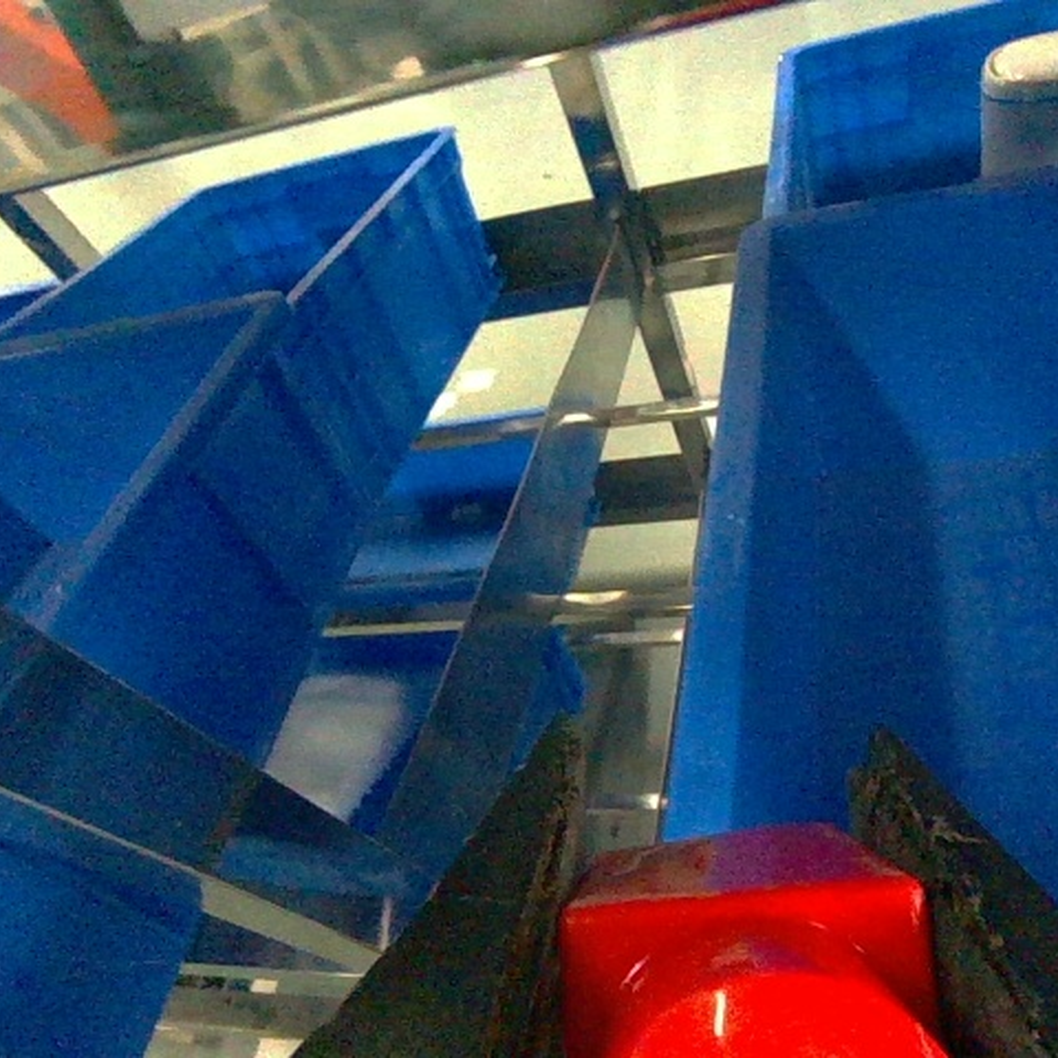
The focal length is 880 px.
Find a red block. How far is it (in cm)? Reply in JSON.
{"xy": [750, 948], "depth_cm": 7.3}
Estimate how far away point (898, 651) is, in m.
0.46
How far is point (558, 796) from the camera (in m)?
0.08
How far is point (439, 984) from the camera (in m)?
0.06
